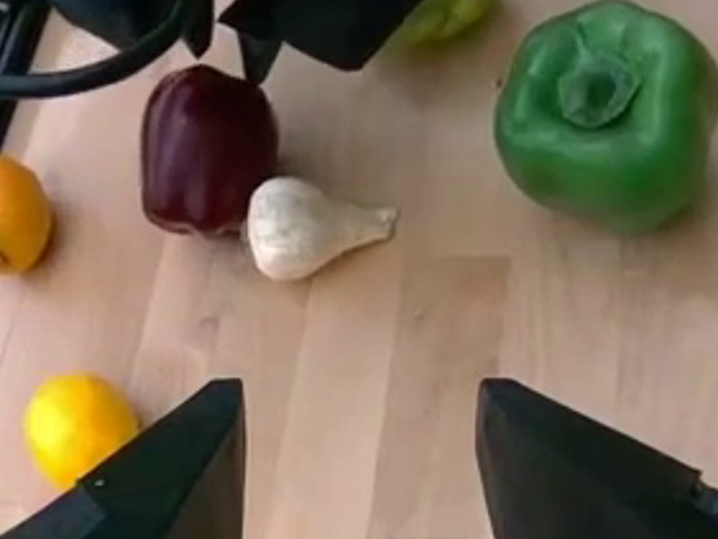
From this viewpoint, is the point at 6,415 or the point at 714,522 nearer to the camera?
the point at 714,522

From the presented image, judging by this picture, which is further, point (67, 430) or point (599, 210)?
point (67, 430)

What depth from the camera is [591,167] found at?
30.0cm

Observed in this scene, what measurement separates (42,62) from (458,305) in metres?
0.367

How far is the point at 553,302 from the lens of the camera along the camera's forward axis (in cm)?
35.3

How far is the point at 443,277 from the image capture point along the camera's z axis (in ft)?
1.239

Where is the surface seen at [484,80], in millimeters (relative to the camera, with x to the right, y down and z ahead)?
(61, -93, 415)

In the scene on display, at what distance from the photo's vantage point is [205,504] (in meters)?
0.078

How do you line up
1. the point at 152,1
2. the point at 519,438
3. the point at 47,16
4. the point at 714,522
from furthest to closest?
the point at 47,16 → the point at 152,1 → the point at 519,438 → the point at 714,522

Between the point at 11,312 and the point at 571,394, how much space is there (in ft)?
1.058

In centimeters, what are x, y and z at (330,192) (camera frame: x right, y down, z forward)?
(-1.5, -3.9, 42.2)

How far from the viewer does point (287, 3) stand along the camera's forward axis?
32.1 centimetres

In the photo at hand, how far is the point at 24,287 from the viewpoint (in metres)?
0.478

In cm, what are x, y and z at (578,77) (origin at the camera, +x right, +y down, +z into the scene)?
(7.8, -6.8, 30.5)

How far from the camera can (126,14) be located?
0.957 ft

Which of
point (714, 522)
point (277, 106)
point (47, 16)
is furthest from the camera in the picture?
point (47, 16)

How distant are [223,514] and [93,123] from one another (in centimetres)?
47.4

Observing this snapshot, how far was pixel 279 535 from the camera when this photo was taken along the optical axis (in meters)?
0.354

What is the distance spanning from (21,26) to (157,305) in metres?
0.271

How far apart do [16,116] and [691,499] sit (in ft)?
1.838

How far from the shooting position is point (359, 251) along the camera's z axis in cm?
40.1

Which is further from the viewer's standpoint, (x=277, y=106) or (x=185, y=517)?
(x=277, y=106)

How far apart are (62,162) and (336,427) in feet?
0.884
